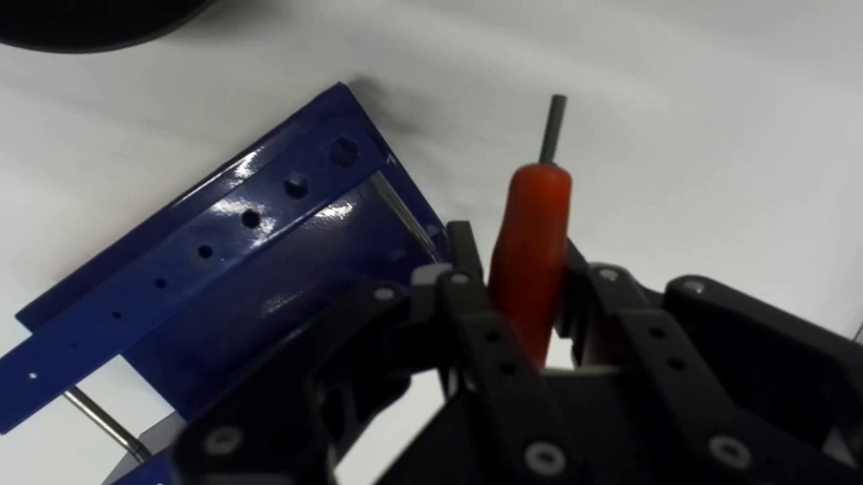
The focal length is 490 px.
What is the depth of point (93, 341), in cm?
22.0
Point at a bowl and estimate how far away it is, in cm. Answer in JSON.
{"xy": [94, 42], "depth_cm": 20.4}
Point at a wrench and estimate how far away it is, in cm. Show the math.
Position in the image: (534, 229)
Endpoints: (502, 223), (567, 235)
Size in the image = √((567 − 502)² + (235 − 223)²) = 66 px
Physical size ≈ 1.9 cm
Depth = focal length × physical size / size in the image = 490 × 1.9 / 66 = 14.1 cm
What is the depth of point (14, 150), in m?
0.27
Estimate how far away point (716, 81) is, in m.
0.27
